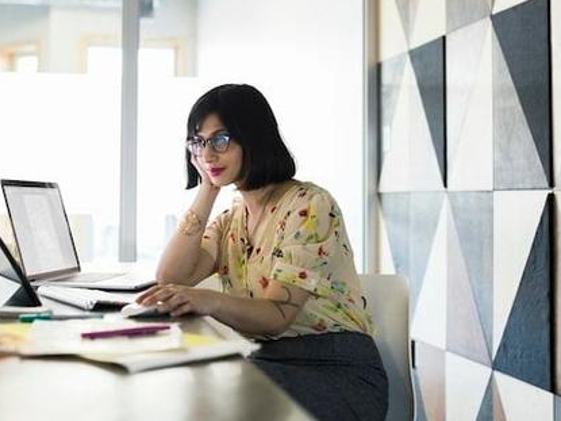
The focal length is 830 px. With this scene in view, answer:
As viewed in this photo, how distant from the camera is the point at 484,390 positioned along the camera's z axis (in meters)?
2.92

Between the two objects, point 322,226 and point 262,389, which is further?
point 322,226

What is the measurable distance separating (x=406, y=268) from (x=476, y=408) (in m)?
0.76

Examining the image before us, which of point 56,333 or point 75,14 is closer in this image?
point 56,333

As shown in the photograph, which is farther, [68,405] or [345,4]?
[345,4]

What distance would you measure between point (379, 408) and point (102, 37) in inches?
106

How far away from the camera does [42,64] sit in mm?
3876

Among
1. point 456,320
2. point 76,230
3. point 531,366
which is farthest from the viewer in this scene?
point 76,230

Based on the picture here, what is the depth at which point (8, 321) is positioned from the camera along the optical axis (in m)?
1.43

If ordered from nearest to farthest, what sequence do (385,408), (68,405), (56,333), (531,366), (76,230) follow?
(68,405), (56,333), (385,408), (531,366), (76,230)

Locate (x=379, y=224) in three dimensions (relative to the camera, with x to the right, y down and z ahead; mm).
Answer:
(461, 63, 3914)

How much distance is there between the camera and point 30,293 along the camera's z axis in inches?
63.3

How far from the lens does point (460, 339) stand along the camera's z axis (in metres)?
3.08

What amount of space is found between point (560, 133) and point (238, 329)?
1.29m

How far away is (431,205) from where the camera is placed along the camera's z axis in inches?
131

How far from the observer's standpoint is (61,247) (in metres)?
2.29

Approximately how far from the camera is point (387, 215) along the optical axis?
380 centimetres

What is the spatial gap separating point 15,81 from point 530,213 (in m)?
2.45

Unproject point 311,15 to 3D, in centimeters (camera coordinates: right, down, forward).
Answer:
(15, -95, 406)

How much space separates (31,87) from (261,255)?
2.32 meters

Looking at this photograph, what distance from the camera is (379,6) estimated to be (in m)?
3.92

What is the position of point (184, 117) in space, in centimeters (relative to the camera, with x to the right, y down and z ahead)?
(-46, -45, 395)

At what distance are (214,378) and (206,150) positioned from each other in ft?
3.68
